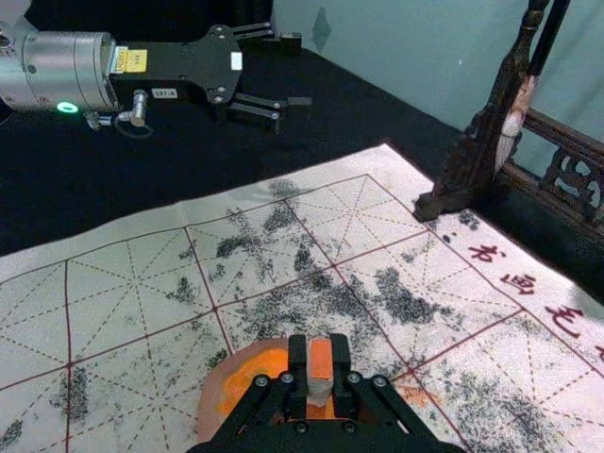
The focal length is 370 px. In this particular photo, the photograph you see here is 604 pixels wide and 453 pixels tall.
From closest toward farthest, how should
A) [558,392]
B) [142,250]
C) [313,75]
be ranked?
1. [558,392]
2. [142,250]
3. [313,75]

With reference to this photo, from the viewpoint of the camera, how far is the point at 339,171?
40.6 centimetres

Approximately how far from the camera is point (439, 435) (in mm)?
204

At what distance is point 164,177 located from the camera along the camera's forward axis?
401mm

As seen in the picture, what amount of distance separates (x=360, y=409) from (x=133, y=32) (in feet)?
2.812

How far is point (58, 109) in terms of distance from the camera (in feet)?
0.917

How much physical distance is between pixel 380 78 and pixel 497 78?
1.077 ft

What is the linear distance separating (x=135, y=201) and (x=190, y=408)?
0.225 m

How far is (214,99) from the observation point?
266 mm

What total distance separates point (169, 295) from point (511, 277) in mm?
263

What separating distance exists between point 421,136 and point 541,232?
19.1 centimetres

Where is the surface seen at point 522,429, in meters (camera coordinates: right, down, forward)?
(0.124, 0.113, 0.204)

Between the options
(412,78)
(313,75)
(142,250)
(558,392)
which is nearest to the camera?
(558,392)

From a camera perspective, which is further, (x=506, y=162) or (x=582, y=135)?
(x=506, y=162)

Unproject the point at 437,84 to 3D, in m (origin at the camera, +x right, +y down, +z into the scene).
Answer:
(0.181, -0.187, 0.484)

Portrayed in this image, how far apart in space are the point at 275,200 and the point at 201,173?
9.8cm

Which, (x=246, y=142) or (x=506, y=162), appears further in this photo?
(x=246, y=142)

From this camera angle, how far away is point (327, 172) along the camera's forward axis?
15.94 inches

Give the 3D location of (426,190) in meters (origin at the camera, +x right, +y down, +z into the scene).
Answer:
(0.128, -0.037, 0.374)

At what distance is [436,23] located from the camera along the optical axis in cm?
45.9

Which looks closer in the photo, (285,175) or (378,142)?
(285,175)

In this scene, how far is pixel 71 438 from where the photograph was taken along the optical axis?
20.8 cm

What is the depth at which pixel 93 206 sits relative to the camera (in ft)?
1.197
